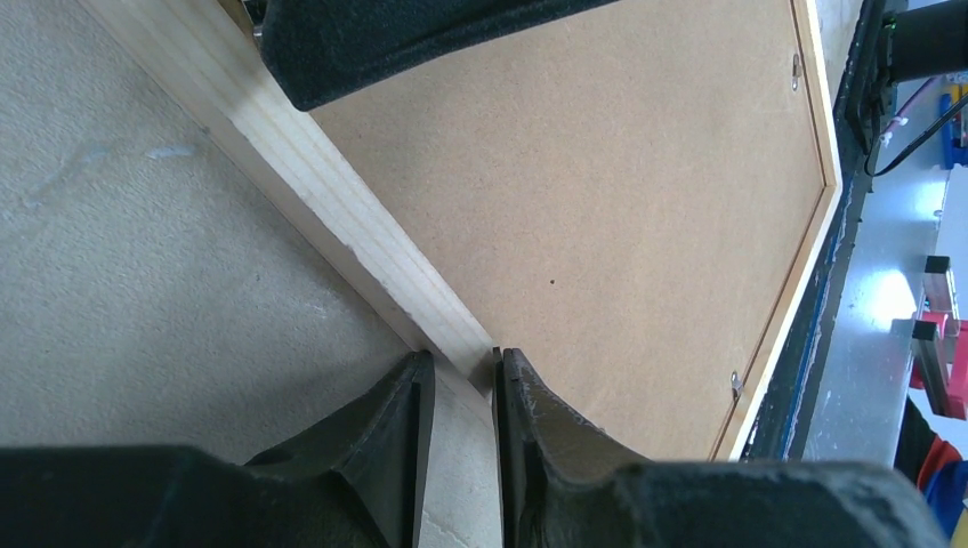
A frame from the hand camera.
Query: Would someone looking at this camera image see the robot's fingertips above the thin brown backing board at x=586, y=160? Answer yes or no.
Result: no
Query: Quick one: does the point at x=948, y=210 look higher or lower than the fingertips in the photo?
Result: higher
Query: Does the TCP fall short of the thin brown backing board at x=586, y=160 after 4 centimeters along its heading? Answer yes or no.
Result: yes
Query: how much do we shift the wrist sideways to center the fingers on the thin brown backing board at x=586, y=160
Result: right: 4.5 centimeters
